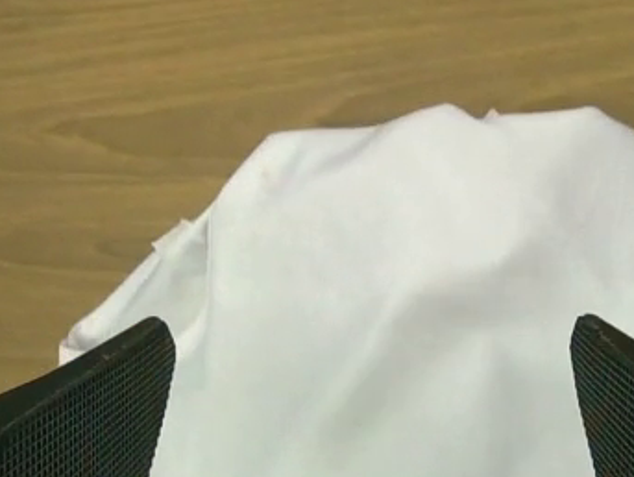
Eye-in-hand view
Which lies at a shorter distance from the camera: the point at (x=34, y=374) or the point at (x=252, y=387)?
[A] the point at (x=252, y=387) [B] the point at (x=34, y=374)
[A]

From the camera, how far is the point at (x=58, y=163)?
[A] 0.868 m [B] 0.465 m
[B]

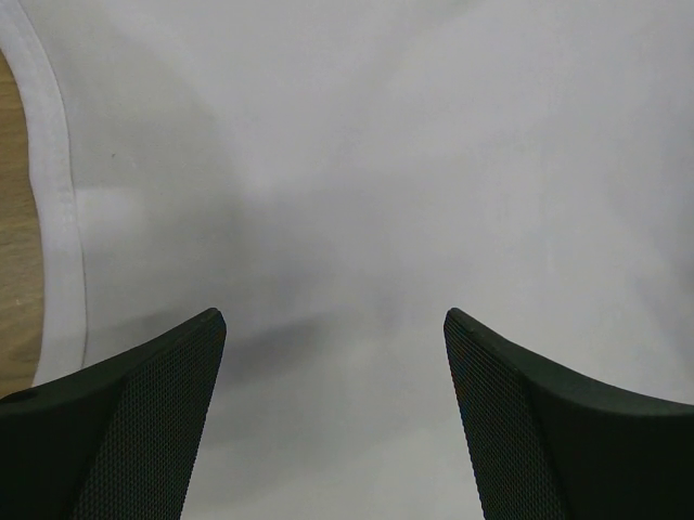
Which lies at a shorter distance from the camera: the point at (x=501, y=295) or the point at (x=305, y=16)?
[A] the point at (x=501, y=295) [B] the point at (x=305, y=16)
[B]

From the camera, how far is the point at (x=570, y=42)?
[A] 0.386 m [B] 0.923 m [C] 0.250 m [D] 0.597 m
[C]

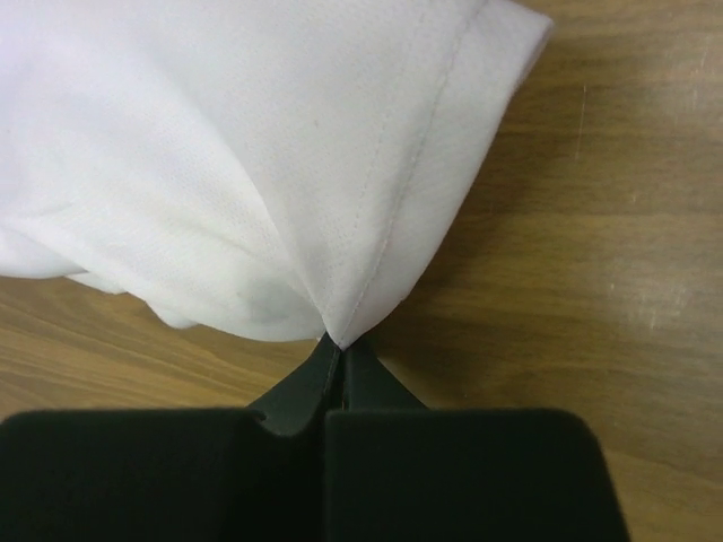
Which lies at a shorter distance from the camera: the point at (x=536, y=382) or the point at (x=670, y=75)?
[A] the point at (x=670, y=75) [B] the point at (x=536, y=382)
[A]

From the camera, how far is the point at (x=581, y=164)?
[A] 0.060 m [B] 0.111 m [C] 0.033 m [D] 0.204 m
[B]

